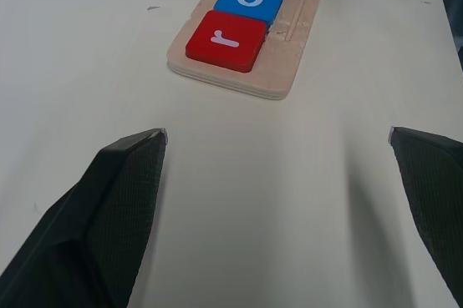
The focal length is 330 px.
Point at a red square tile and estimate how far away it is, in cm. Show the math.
Location: (227, 40)
Edges: (195, 31), (259, 48)
Apparent span = √((259 − 195)² + (48 − 31)²) = 66 px
Physical span ≈ 3.2 cm
Distance = focal length × physical span / apparent span = 330 × 3.2 / 66 = 16.0 cm
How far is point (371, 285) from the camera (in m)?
0.11
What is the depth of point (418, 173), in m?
0.09
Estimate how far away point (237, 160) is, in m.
0.14
